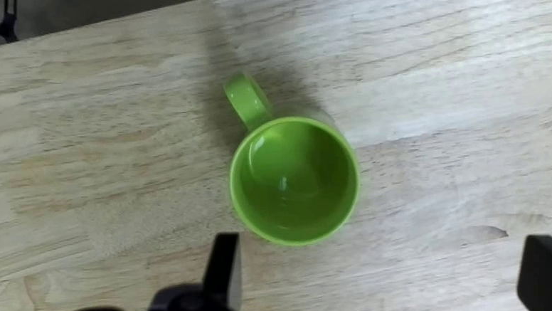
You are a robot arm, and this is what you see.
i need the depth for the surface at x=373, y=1 402 mm.
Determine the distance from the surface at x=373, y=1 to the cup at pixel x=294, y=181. 150 mm.
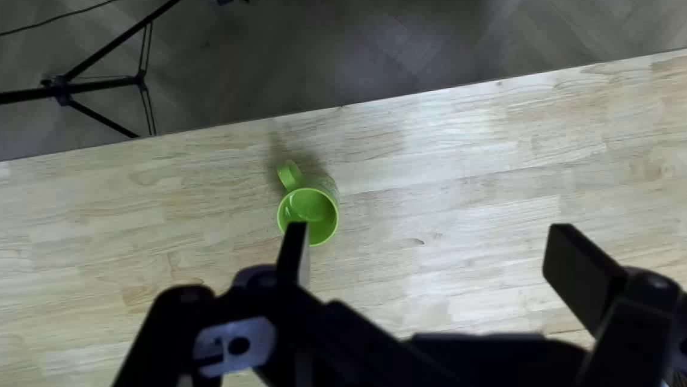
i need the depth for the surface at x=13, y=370 804 mm.
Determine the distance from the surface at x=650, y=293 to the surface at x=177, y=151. 663 mm.
